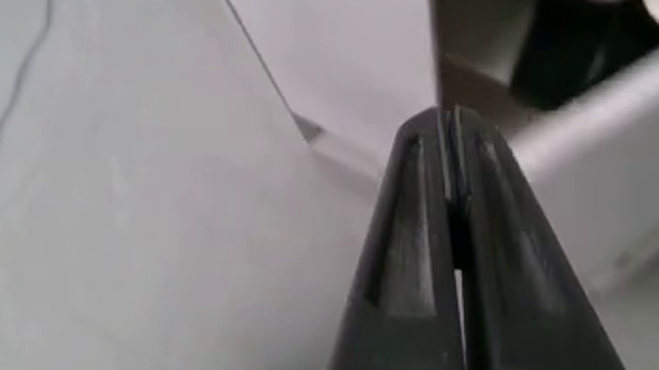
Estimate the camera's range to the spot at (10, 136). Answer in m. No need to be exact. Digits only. 1.3
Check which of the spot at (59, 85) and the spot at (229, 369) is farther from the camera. spot at (59, 85)
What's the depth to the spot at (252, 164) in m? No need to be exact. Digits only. 1.2
